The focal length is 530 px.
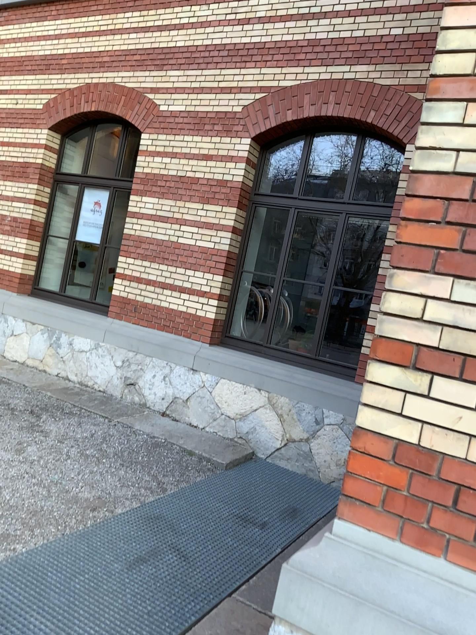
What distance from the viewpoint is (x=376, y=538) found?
5.01ft

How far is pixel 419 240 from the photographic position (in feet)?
5.01

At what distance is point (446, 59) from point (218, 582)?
2.76 meters

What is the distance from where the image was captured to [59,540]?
3080 mm

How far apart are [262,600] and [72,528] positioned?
1.25 meters

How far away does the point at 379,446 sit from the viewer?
1.54 meters

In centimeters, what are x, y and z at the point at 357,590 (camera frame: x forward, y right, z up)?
(146, 33, -78)

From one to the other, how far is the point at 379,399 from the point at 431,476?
0.25m

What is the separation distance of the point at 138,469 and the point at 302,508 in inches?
54.4

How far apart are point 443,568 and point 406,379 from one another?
20.3 inches

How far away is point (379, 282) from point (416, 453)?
1.67 feet

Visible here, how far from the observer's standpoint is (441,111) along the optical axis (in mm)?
1522

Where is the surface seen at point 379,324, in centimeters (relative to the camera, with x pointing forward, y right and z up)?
(157, 42, -4)

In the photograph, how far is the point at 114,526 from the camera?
133 inches

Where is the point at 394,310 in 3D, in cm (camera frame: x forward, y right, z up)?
(155, 46, 0)

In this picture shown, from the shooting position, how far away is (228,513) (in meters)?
3.92

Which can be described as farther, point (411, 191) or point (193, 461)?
point (193, 461)

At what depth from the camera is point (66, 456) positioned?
14.2ft

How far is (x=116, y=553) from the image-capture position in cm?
306
